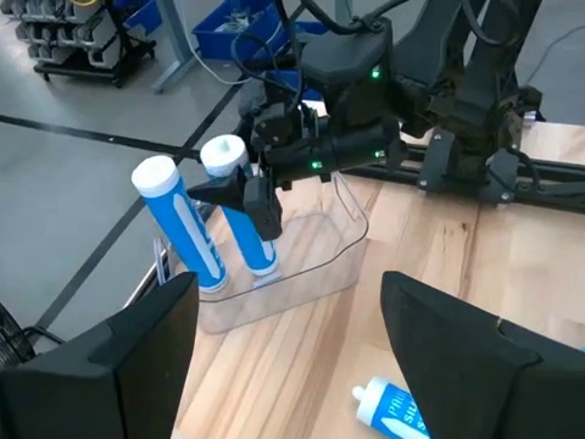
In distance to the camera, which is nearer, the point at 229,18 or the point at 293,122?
the point at 293,122

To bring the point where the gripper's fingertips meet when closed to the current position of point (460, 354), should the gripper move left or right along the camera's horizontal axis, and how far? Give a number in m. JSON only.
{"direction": "right", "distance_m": 0.031}

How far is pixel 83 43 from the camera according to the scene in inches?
98.58

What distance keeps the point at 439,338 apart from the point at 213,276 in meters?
0.468

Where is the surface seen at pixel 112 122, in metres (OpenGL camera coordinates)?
(-1.176, 0.633, -2.480)

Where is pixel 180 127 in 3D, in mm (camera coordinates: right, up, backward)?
(-673, 552, -2322)

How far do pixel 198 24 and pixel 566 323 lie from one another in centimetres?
280.7

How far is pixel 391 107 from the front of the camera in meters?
0.366

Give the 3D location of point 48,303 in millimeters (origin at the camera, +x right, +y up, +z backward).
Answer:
(-1088, -372, -1652)

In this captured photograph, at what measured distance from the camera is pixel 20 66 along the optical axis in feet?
10.776

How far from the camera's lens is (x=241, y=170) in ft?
1.321

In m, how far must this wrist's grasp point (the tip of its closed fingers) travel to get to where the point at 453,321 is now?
0.045

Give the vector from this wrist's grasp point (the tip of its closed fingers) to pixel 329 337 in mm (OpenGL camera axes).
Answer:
(45, -125, -382)

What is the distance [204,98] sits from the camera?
2489 mm

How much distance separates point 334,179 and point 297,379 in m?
0.329

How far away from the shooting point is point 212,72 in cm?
264.6

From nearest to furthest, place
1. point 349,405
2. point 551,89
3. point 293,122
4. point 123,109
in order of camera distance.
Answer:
point 293,122 → point 349,405 → point 551,89 → point 123,109

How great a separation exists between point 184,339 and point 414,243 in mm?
515

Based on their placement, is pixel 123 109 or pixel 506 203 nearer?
pixel 506 203

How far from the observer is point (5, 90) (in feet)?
9.981

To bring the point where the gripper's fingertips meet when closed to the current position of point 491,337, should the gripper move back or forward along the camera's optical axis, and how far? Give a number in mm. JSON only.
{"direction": "back", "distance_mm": 39}

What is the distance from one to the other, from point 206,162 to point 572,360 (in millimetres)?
373

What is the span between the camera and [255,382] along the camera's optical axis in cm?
46.6

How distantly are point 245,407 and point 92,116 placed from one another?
2652mm

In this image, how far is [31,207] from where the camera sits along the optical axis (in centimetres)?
206.9

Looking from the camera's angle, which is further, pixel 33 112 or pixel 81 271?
pixel 33 112

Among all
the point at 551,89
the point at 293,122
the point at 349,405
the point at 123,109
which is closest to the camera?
the point at 293,122
